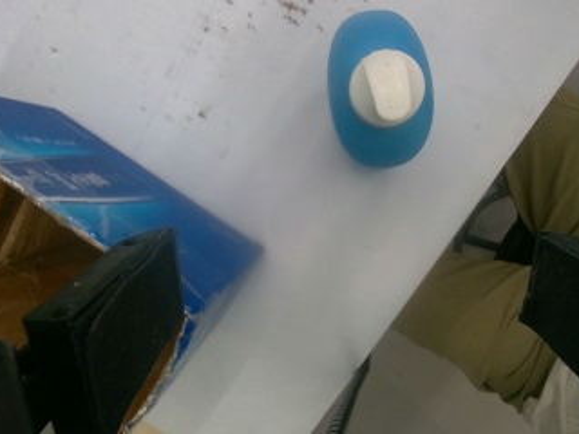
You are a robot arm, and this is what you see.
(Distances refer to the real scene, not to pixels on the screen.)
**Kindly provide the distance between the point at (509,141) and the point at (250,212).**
24.5 centimetres.

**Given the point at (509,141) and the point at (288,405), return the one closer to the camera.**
The point at (509,141).

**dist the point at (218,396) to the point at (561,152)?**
47.8 centimetres.

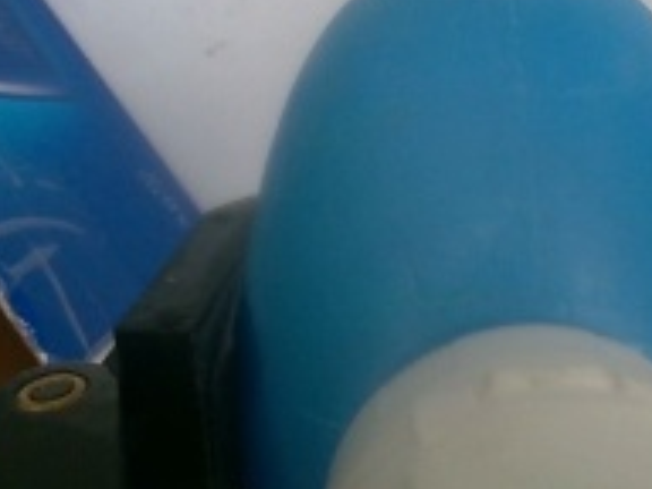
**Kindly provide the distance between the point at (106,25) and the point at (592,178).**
33.5 centimetres.

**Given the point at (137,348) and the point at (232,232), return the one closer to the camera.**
The point at (137,348).

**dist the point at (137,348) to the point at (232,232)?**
2.9 centimetres.

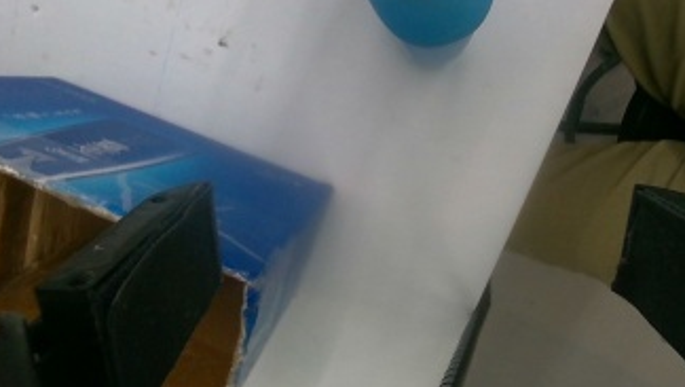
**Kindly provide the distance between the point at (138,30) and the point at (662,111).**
56.0 centimetres.

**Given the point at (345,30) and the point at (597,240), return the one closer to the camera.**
The point at (345,30).

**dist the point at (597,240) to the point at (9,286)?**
50.0 centimetres.

